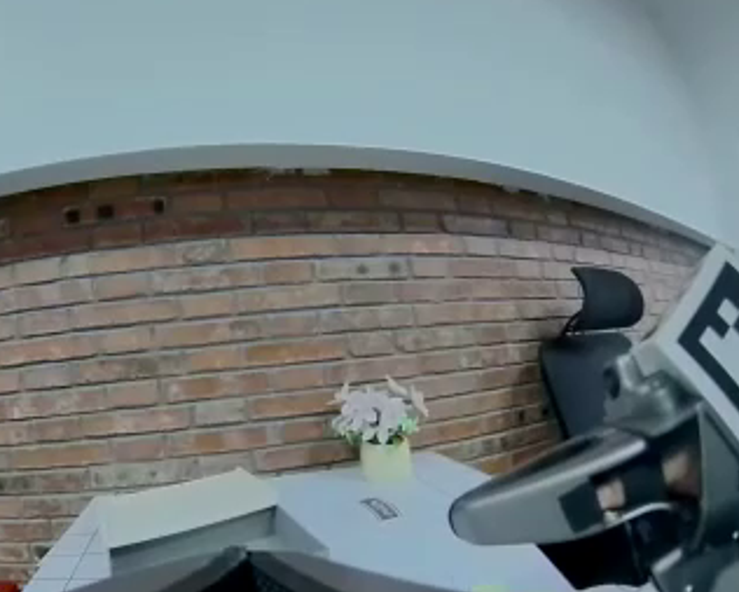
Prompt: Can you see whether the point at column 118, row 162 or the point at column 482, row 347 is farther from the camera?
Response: point at column 482, row 347

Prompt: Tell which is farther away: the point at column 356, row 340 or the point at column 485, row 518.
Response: point at column 356, row 340

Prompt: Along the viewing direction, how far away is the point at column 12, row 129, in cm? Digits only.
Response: 45.2

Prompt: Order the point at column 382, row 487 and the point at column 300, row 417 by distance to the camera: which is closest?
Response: point at column 382, row 487

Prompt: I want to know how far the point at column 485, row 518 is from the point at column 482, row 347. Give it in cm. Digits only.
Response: 85.8

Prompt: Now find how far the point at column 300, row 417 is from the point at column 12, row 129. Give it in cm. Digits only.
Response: 86.7

